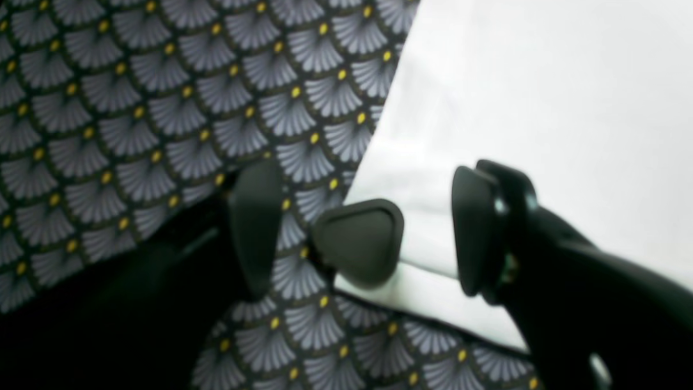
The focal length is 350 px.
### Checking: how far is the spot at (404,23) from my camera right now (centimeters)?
20.0cm

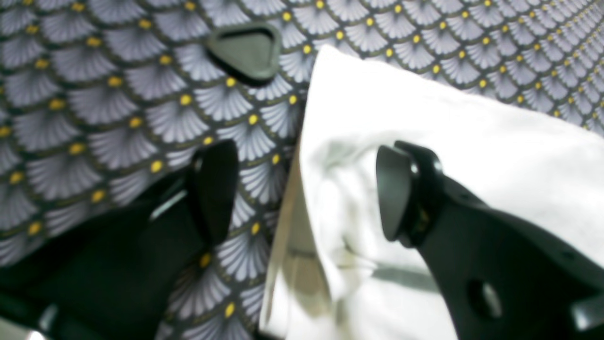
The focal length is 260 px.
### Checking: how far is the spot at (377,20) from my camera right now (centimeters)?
19.3cm

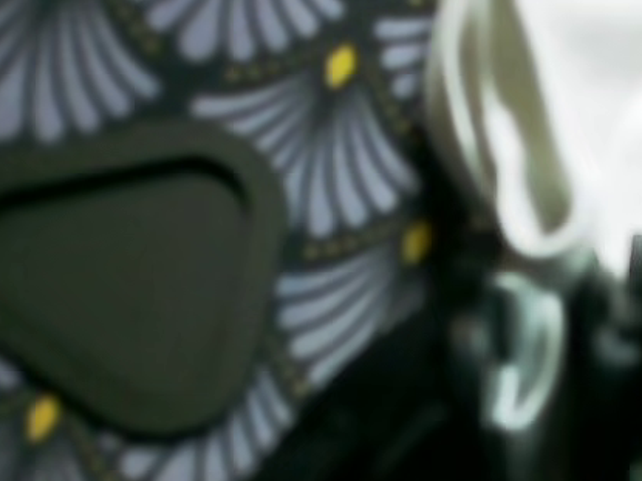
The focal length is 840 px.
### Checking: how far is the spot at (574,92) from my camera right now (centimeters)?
11.1cm

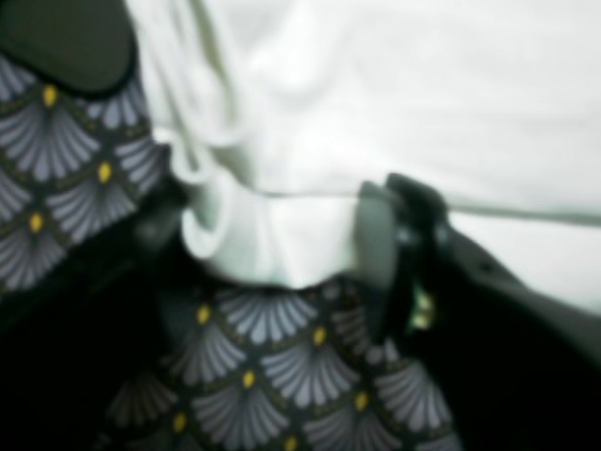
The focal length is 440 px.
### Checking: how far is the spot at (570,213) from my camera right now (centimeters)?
12.3cm

